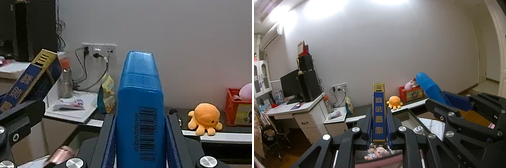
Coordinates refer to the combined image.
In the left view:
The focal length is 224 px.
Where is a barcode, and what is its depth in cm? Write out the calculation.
Position in the image: (141, 136)
Edges: (148, 106), (148, 160)
Size in the image = 160 - 106 = 54 px
True size ≈ 2.7 cm
Depth = focal length × true size / size in the image = 224 × 2.7 / 54 = 11.2 cm
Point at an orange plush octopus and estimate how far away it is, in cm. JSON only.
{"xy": [204, 116], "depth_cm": 110.2}
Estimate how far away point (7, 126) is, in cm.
10.5
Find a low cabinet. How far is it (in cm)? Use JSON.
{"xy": [245, 137], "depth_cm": 102.7}
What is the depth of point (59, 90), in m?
1.405
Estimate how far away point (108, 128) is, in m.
0.102
